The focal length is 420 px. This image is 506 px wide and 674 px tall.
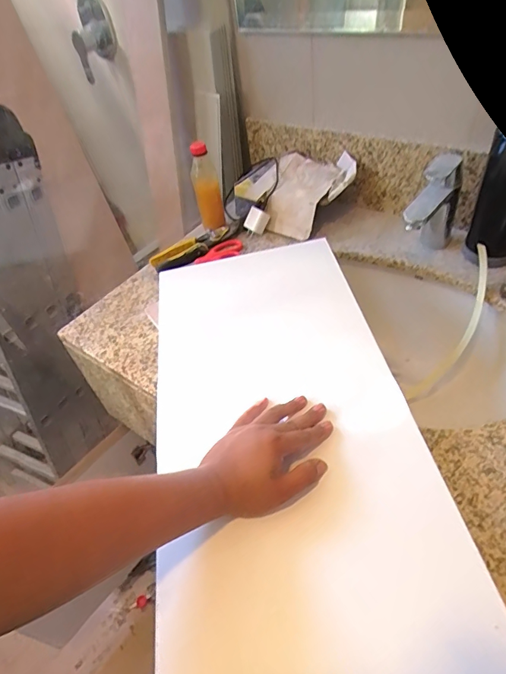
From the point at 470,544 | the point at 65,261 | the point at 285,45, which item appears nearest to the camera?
the point at 470,544

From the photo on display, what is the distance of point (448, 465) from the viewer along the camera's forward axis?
1.593 feet

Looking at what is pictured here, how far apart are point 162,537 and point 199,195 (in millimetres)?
655

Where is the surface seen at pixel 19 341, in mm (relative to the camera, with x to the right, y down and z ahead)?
(-575, 11, 1039)

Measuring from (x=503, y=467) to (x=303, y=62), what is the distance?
2.572 feet

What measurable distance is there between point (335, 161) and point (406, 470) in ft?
2.096

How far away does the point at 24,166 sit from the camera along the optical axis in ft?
3.070

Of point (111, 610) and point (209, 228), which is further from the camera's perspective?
point (111, 610)

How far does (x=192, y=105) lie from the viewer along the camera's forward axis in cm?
91.8

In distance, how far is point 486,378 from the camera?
71.2 centimetres

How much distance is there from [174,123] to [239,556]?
34.26 inches

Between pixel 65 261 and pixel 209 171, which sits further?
pixel 65 261

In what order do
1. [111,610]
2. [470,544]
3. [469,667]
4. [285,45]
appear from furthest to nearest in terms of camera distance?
[111,610] → [285,45] → [470,544] → [469,667]

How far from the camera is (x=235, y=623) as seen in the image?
380 mm

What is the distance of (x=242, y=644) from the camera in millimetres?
371

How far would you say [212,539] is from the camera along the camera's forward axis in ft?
1.385

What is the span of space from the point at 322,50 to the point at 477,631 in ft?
2.886

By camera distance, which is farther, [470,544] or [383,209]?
[383,209]

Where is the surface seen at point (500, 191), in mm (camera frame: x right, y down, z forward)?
(377, -221, 642)

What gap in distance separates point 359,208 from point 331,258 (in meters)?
0.261

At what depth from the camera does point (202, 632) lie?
37.5 centimetres

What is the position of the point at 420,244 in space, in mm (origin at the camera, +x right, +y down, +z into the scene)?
(306, -170, 771)

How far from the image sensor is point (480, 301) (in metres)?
0.673
